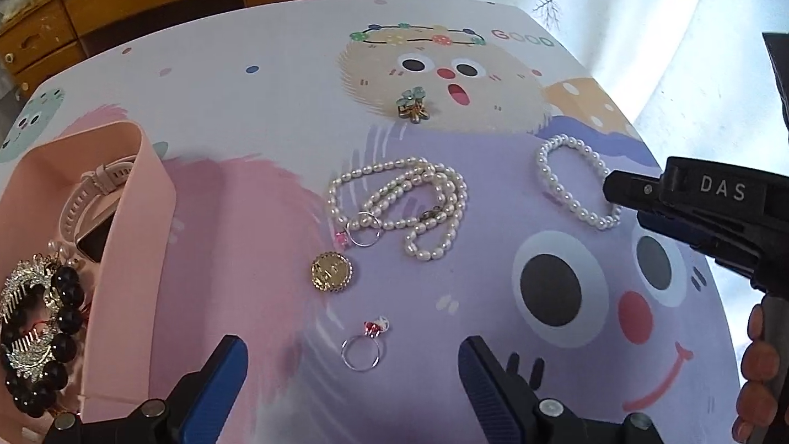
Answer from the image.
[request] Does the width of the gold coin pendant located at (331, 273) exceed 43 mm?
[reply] nope
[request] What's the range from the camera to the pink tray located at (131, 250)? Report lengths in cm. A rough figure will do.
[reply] about 13 cm
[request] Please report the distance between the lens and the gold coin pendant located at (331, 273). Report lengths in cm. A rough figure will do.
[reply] about 16 cm
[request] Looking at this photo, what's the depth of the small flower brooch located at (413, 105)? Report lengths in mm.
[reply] about 206 mm
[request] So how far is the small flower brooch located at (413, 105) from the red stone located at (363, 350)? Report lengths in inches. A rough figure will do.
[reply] about 6 in
